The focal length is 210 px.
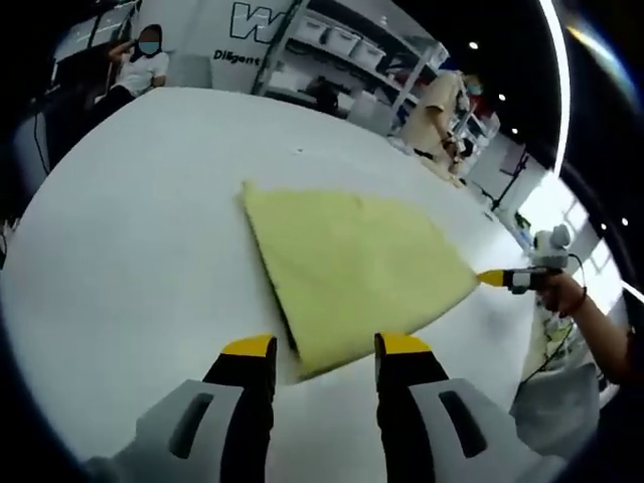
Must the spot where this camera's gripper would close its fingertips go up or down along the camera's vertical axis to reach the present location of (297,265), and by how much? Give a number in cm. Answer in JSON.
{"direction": "up", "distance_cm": 2.9}

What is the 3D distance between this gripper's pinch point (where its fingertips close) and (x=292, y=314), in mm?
36

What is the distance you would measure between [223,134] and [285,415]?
0.42 m

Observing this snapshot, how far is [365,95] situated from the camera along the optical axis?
6.385ft

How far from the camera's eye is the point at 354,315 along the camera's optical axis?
17.5cm

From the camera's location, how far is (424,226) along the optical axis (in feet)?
1.24

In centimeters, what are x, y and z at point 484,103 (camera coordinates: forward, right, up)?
(296.3, 344.5, 302.9)

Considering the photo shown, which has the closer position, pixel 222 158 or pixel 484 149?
pixel 222 158

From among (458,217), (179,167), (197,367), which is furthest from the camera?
(458,217)

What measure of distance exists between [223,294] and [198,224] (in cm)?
7.8

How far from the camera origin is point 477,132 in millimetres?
3246

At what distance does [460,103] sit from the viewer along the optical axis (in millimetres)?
1105

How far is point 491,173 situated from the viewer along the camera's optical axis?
382.8 cm

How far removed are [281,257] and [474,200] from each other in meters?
1.49

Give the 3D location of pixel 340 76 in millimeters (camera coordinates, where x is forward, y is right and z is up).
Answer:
(2167, 172, 2129)

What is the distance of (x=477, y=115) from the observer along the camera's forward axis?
3.15 meters

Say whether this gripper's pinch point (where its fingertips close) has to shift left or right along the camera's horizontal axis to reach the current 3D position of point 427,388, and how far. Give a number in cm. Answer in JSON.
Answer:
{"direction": "right", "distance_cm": 3.9}

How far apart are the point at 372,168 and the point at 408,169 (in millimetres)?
295

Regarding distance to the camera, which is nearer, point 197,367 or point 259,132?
point 197,367

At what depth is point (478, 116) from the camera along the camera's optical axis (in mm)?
3178

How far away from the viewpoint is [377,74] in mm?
1704

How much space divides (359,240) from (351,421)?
193 millimetres

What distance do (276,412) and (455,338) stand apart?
8.64 inches

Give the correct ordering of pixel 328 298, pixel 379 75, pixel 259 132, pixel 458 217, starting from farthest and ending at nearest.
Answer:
pixel 379 75, pixel 458 217, pixel 259 132, pixel 328 298

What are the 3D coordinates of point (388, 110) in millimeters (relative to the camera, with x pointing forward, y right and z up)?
(2163, 746, 1589)

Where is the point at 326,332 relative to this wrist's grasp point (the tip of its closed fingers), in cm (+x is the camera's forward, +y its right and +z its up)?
(2.9, 0.2, -1.9)

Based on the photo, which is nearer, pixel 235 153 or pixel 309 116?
pixel 235 153
